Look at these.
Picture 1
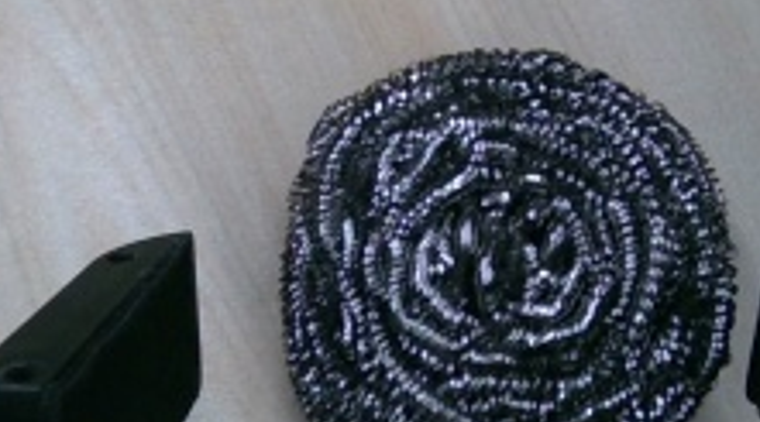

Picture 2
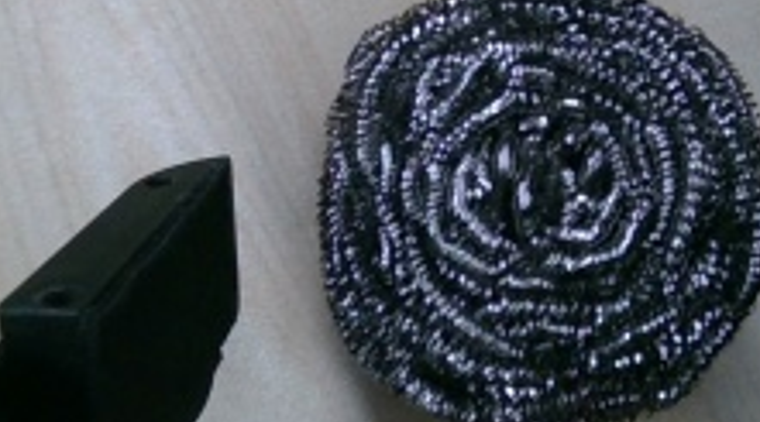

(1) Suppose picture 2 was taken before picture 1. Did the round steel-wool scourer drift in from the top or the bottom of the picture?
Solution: the top
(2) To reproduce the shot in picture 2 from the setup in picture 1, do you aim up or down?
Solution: down
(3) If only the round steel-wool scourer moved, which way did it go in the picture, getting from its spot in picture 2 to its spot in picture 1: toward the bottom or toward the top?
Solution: toward the bottom
